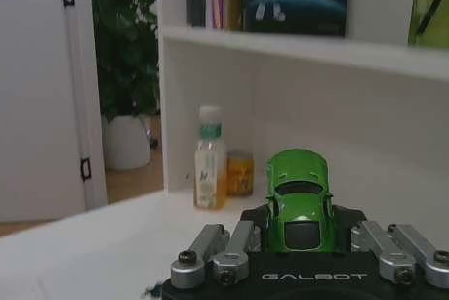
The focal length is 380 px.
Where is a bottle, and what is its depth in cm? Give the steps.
Pixel: (208, 171)
Edge pixels: (210, 105), (210, 209)
Size in the image = 209 − 105 = 104 px
Physical size ≈ 20.5 cm
Depth = focal length × physical size / size in the image = 380 × 20.5 / 104 = 74.9 cm
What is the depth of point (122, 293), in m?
0.505
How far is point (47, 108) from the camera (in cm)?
188.3
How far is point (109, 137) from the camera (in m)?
2.584
